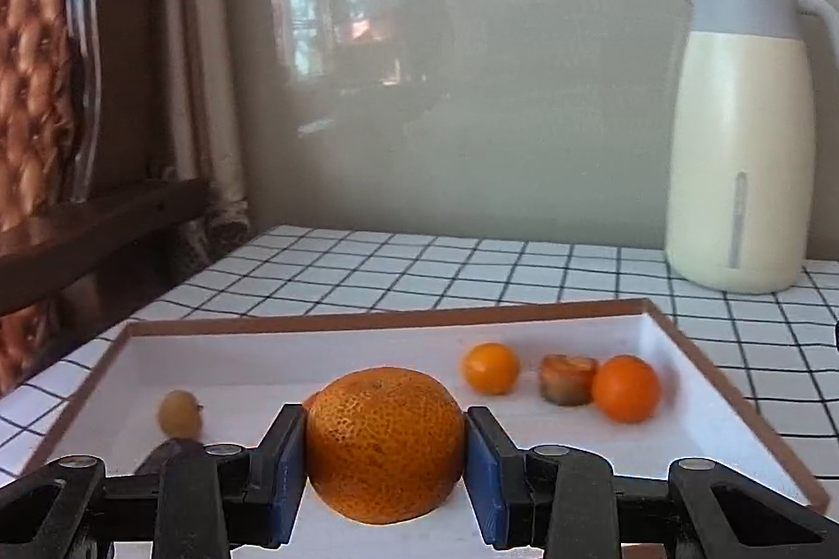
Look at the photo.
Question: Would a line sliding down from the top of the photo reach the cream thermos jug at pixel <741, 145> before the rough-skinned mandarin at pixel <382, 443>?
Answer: Yes.

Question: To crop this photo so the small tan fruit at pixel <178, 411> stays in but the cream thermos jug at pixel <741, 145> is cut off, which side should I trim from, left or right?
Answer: Right.

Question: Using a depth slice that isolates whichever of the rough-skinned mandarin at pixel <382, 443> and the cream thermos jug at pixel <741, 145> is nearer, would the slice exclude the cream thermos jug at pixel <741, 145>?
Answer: Yes.

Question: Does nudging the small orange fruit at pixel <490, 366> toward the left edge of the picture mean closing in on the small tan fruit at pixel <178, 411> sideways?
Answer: Yes.

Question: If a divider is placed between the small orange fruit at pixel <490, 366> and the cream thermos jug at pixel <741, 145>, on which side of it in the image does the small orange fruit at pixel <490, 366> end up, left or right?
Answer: Left.

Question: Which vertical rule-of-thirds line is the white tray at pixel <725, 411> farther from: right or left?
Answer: Left.

